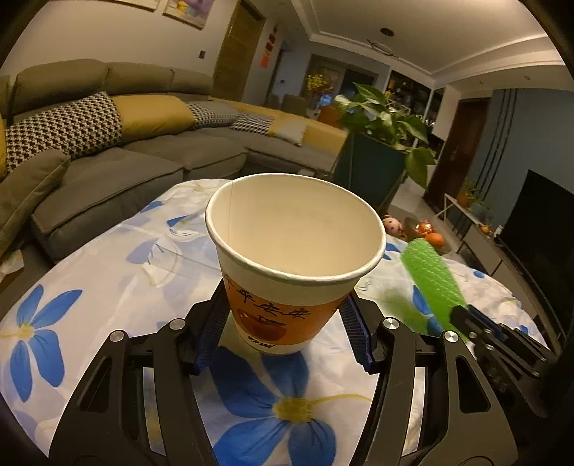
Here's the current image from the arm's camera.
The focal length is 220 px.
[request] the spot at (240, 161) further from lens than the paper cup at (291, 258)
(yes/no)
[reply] yes
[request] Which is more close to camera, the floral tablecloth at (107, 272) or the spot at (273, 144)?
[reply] the floral tablecloth at (107, 272)
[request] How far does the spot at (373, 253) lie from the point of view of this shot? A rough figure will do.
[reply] 3 in
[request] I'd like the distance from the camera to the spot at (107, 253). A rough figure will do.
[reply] 5 in
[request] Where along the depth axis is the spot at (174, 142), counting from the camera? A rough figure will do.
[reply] 42 in
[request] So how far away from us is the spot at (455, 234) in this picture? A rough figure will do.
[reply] 90 in
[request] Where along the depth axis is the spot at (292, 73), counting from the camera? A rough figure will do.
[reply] 156 in
